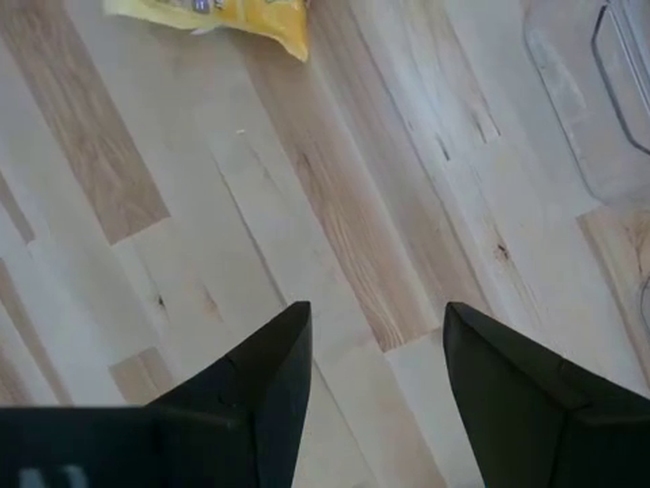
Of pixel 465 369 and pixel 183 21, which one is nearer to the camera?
pixel 465 369

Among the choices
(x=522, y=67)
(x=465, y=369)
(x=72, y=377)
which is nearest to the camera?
(x=465, y=369)

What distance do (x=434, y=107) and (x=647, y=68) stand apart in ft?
0.461

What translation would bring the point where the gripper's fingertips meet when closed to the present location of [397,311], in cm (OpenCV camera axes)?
(3.5, 2.6, 18.6)

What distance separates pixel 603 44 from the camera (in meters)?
0.274

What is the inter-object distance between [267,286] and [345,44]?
16.6 centimetres

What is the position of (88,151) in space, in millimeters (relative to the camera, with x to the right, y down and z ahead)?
(-156, -61, 293)

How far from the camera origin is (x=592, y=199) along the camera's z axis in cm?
28.3

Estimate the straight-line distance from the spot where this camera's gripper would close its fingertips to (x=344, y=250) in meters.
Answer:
0.185

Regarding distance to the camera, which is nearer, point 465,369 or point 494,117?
point 465,369

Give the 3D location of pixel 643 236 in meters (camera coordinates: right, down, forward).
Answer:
(0.214, -0.005, 0.284)

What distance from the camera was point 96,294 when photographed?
0.989 feet

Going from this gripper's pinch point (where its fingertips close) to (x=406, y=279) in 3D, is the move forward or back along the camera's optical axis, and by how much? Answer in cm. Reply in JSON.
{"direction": "forward", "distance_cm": 18.4}

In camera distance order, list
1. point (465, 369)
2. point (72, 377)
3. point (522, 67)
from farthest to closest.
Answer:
point (72, 377)
point (522, 67)
point (465, 369)

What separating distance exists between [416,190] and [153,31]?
199 millimetres

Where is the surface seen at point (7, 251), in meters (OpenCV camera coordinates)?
(-0.215, 0.005, 0.301)

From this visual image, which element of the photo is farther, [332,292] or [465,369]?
[332,292]

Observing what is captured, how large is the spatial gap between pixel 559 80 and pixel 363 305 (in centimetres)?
19.5

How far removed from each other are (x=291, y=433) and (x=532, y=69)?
281mm

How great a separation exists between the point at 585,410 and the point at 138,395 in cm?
31.1

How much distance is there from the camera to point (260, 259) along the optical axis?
0.969 feet

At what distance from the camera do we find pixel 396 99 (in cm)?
28.3

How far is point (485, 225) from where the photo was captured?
0.943 feet

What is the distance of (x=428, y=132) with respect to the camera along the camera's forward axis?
0.284 metres

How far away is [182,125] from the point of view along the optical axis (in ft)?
0.949

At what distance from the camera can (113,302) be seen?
0.990 ft

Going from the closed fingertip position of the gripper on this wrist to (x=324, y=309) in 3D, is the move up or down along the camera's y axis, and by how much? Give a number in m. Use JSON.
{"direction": "down", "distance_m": 0.025}
